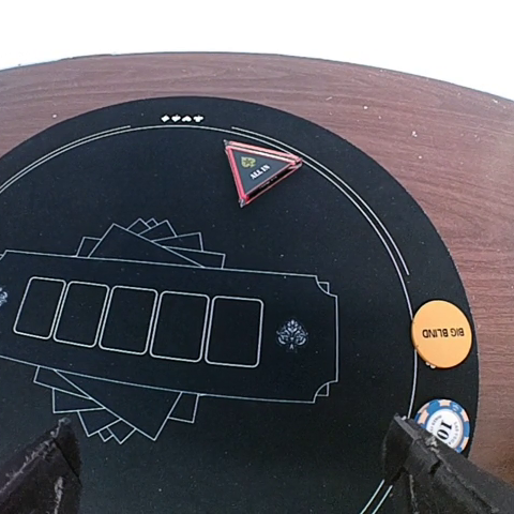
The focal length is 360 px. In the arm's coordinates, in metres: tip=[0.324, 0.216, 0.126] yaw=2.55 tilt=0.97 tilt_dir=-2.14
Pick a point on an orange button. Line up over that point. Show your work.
Orange button: pixel (441, 329)
Spot straight below the gripper: (241, 453)
Error right in the image ≈ 0.140 m
Error up in the image ≈ 0.068 m
Image right, in the arm's axes = (cos(yaw), sin(yaw)) = (cos(2.55), sin(2.55)) = (-0.830, 0.558)
Image up, in the arm's axes = (-sin(yaw), cos(yaw)) = (-0.558, -0.830)
Move = error right × image right + error up × image up = 0.140 × (-0.830, 0.558) + 0.068 × (-0.558, -0.830) = (-0.154, 0.022) m
Target = tip + move = (0.324, 0.216) + (-0.154, 0.022) = (0.170, 0.238) m
Length of the move = √((-0.154)² + 0.022²) = 0.156 m
Already lined up (within 0.02 m)? 0.156 ≥ 0.02, so no
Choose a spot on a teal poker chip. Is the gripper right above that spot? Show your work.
Teal poker chip: pixel (443, 418)
Spot straight below the gripper: (241, 453)
Error right in the image ≈ 0.128 m
Error up in the image ≈ 0.007 m
Image right, in the arm's axes = (cos(yaw), sin(yaw)) = (cos(2.55), sin(2.55)) = (-0.830, 0.558)
Image up, in the arm's axes = (-sin(yaw), cos(yaw)) = (-0.558, -0.830)
Move = error right × image right + error up × image up = 0.128 × (-0.830, 0.558) + 0.007 × (-0.558, -0.830) = (-0.110, 0.066) m
Target = tip + move = (0.324, 0.216) + (-0.110, 0.066) = (0.214, 0.282) m
Length of the move = √((-0.110)² + 0.066²) = 0.128 m
Lined up (within 0.02 m)? 0.128 ≥ 0.02, so no
